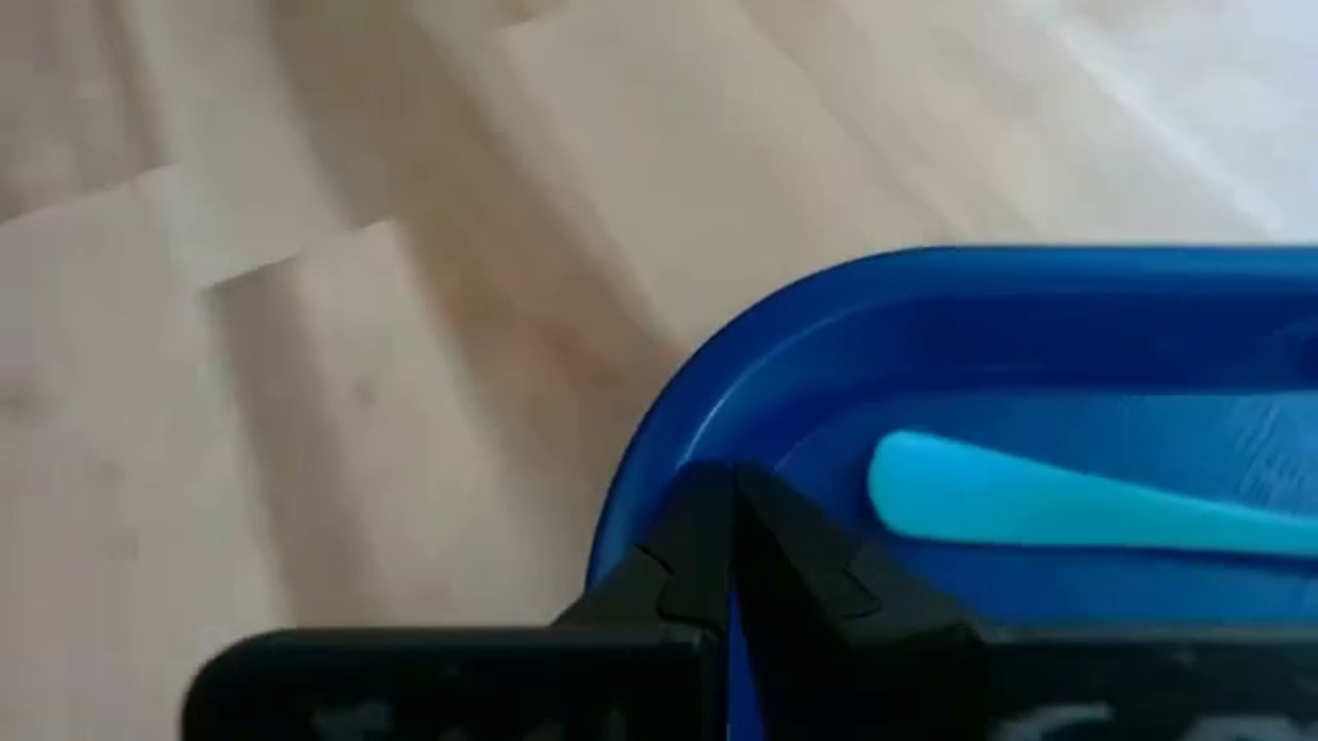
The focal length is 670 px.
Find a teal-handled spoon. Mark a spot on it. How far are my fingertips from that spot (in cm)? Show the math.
Where the fingertips would meet: at (737, 486), depth: about 10.9 cm
Teal-handled spoon: at (1051, 511), depth: about 11.7 cm
Ahead = object depth - fingertip depth = 11.7 - 10.9 = 0.8 cm
Right of the fingertips: about 5.6 cm
Down from the fingertips: about 0.6 cm
Total distance = sqrt(ahead^2 + right^2 + down^2) = sqrt(0.8^2 + 5.6^2 + 0.6^2) = 5.7 cm
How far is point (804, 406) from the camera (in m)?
0.12
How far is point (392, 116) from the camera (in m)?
0.16
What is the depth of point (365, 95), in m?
0.16
